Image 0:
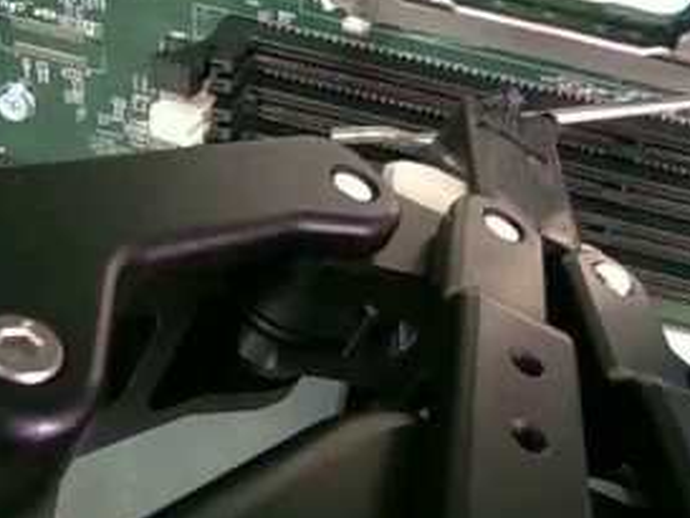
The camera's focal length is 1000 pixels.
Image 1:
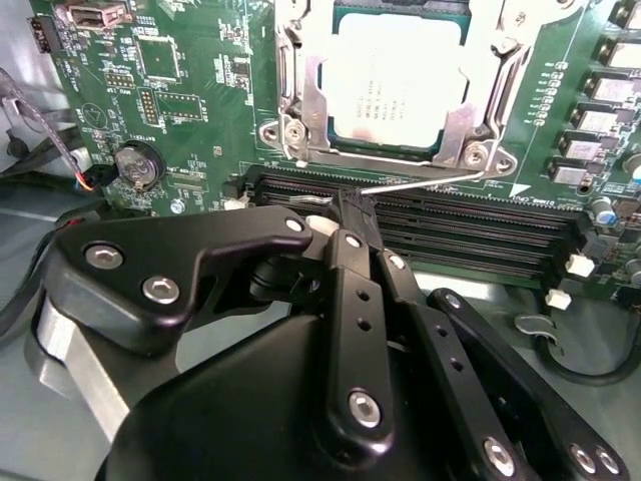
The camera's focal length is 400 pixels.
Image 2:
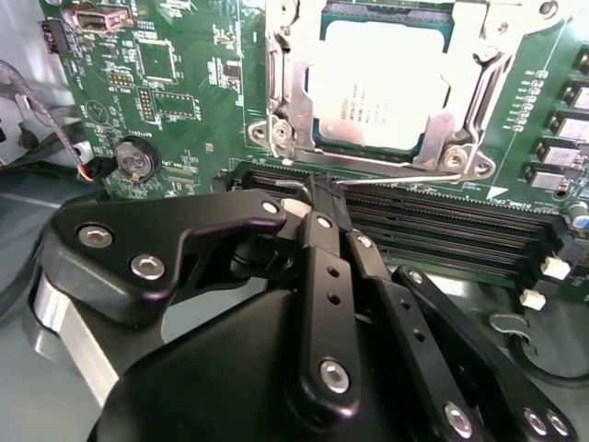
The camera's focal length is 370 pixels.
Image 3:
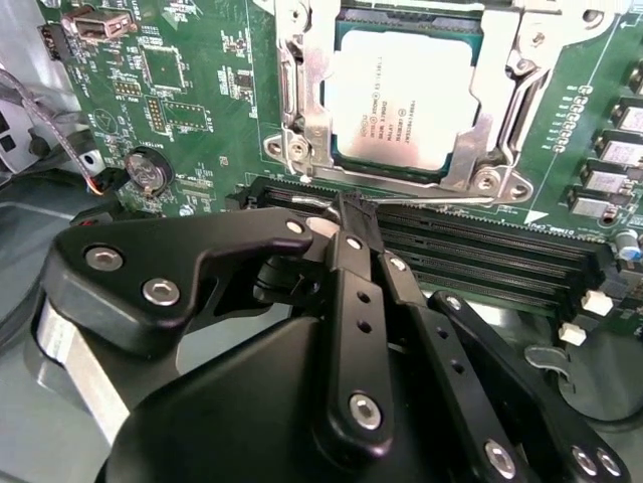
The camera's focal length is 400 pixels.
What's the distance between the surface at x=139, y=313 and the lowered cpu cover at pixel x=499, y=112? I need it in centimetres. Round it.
Approximately 11cm
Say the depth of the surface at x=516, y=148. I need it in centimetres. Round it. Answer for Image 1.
Approximately 15cm
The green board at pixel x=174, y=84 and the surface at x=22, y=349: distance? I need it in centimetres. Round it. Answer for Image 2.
Approximately 13cm
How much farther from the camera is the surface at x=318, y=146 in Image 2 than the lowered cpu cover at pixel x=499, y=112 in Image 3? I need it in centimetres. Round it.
3cm
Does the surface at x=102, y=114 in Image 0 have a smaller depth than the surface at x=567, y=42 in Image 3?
No
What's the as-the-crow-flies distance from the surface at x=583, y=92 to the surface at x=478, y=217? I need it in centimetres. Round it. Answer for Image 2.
Approximately 6cm
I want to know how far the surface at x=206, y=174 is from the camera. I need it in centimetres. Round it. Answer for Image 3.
Approximately 18cm
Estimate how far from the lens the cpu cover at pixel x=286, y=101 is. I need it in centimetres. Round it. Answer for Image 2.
Approximately 14cm
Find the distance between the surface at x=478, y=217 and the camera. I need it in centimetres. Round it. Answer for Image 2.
Approximately 16cm
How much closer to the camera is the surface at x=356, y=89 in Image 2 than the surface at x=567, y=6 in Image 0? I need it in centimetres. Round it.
3cm
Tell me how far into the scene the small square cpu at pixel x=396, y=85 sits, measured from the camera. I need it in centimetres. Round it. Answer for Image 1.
Approximately 13cm
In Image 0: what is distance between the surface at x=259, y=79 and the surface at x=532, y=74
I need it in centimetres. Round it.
Approximately 5cm
